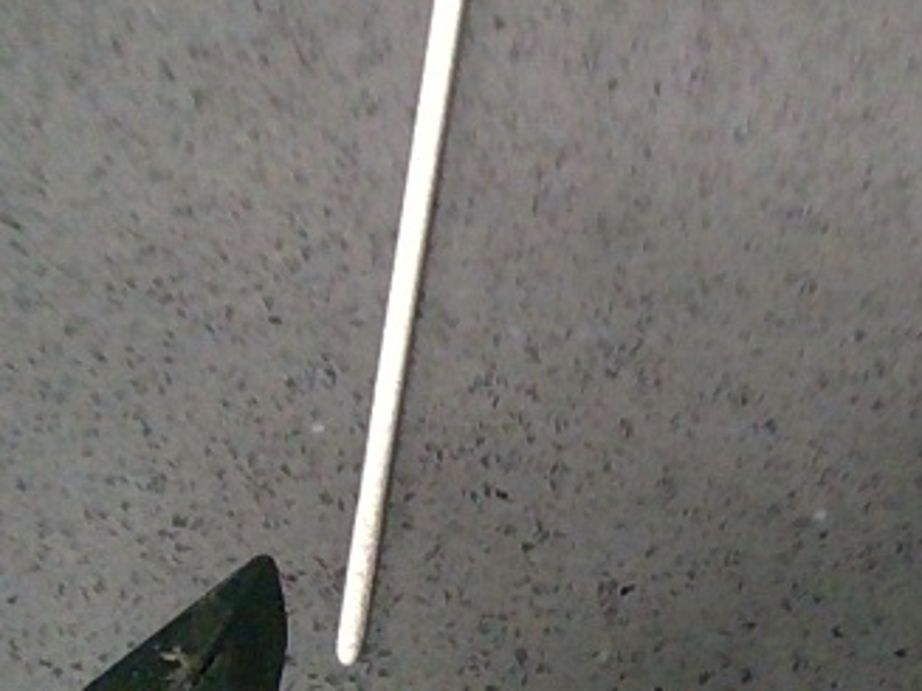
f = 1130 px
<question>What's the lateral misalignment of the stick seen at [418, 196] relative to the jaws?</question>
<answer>Best guess: 5.4 centimetres left.</answer>
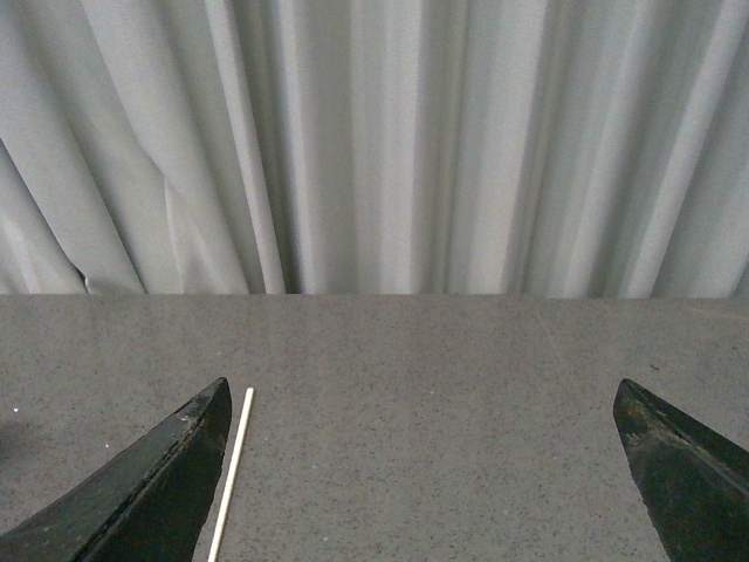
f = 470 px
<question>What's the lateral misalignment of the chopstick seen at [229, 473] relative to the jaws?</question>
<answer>Best guess: 13.7 centimetres left.</answer>
